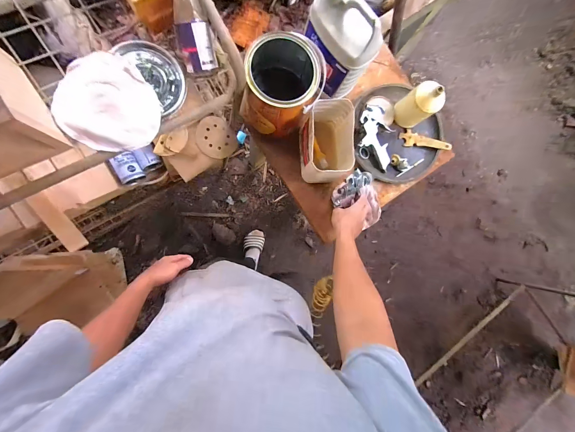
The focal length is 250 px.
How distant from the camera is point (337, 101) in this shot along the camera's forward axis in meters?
0.611

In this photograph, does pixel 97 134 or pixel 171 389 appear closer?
pixel 171 389

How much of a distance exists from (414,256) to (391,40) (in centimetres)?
129.5

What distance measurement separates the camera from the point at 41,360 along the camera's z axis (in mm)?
263

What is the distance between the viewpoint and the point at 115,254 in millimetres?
1349

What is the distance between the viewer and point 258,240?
1476 millimetres

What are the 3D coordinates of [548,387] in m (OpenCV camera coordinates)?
(1.707, 1.121, 1.642)

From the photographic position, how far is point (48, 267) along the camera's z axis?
3.346 ft

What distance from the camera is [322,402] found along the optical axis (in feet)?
0.848

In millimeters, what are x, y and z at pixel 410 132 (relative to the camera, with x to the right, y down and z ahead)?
(381, -260, 780)

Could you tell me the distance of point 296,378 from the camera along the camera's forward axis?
28.7 centimetres

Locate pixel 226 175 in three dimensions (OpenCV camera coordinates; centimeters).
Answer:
(-35.5, -23.4, 147.2)

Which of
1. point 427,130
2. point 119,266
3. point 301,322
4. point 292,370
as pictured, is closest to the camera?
point 292,370

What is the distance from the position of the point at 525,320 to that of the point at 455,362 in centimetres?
53.8

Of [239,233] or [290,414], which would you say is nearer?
[290,414]

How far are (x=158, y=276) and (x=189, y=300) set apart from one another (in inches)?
7.65

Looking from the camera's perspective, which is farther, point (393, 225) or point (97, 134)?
point (393, 225)

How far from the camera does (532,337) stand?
1681 millimetres

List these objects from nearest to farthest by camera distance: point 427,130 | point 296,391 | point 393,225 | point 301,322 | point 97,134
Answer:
point 296,391, point 97,134, point 301,322, point 427,130, point 393,225

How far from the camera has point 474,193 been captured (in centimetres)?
170.7

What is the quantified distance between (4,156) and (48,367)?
0.423 m

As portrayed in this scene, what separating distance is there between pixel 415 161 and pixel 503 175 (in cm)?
148.0

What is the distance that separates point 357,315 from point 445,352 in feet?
5.022
